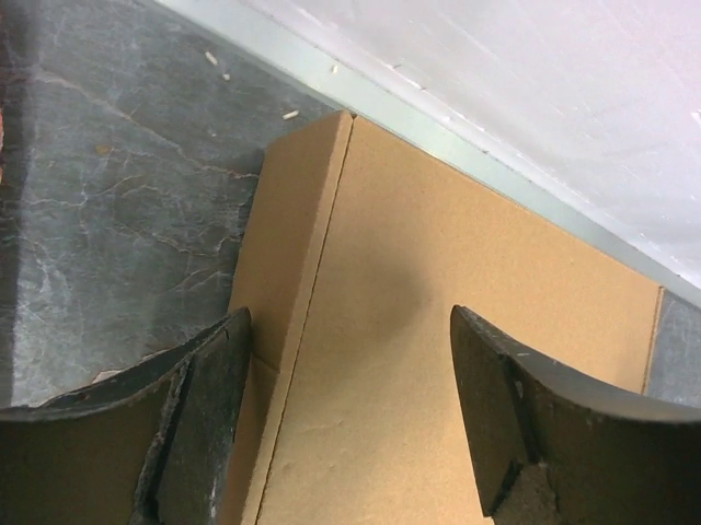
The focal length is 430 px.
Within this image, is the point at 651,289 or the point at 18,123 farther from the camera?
the point at 651,289

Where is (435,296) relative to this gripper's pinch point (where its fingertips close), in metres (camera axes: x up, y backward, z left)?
(0.007, -0.011, -0.031)

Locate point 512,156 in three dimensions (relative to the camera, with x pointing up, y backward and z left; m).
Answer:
(0.069, -0.275, -0.100)

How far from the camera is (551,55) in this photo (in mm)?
184

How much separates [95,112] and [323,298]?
111mm

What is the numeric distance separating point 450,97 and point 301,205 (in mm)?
133

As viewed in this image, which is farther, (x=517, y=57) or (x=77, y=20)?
(x=517, y=57)

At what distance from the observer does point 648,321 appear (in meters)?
0.272

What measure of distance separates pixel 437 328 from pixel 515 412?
73 mm

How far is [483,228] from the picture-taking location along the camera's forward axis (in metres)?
0.172

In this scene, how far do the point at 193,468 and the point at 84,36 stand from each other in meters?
0.154

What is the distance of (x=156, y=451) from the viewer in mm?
78

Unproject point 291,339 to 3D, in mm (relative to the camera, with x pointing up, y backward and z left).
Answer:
(-23, -130, 20)

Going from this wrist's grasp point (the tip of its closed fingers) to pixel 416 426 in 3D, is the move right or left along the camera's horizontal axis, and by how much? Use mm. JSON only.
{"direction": "right", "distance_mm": 24}

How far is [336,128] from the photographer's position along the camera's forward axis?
0.136 metres

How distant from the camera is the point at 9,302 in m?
0.145

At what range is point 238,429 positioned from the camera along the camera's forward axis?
0.458ft

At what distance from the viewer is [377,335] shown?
0.146 m

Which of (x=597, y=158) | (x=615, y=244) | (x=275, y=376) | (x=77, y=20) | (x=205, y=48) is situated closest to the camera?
(x=275, y=376)

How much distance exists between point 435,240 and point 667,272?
38.1 cm

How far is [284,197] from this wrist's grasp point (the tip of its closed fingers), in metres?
0.051

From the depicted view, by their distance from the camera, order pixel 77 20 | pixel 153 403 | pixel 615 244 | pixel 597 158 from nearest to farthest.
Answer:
pixel 153 403 → pixel 77 20 → pixel 597 158 → pixel 615 244

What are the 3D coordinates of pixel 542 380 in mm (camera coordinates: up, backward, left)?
(-23, -83, -36)

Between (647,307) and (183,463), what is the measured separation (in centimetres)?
28.5

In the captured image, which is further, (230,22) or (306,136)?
(230,22)

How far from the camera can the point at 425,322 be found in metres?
0.158

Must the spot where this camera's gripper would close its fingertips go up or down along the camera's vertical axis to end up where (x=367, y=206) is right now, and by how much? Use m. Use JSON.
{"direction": "up", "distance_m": 0.038}
